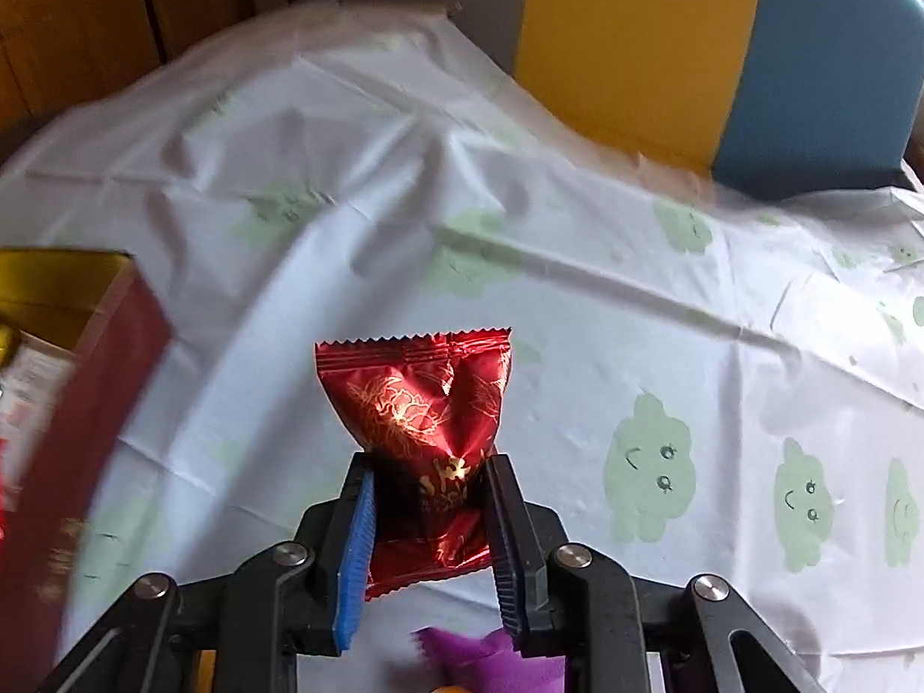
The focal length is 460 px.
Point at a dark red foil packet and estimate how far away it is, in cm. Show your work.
Pixel: (421, 402)
Edge pixels: (411, 336), (431, 580)
Apparent size = √((431 - 411)² + (580 - 336)²) = 245 px
Actual size ≈ 6.4 cm
Distance = focal length × actual size / apparent size = 460 × 6.4 / 245 = 12.0 cm
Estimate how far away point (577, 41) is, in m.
0.599
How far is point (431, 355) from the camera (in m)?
0.120
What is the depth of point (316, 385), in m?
0.192
